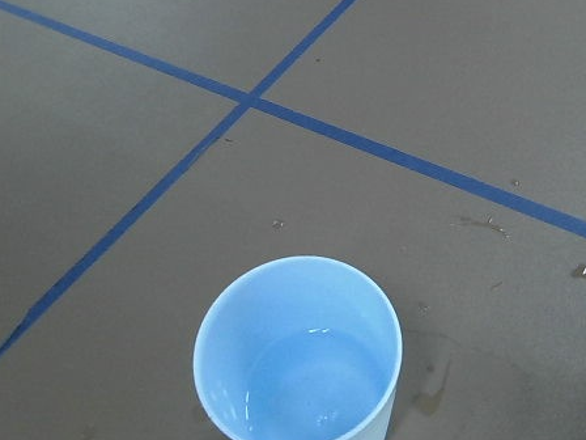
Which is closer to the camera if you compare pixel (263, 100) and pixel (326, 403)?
pixel (326, 403)
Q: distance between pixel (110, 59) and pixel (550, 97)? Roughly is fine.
34 cm
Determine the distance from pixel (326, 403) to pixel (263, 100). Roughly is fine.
23 cm
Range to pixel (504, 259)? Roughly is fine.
32 cm
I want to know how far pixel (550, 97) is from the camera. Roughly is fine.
38 cm
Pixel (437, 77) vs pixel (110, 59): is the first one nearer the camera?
yes
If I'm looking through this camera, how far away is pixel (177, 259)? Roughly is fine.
36 cm
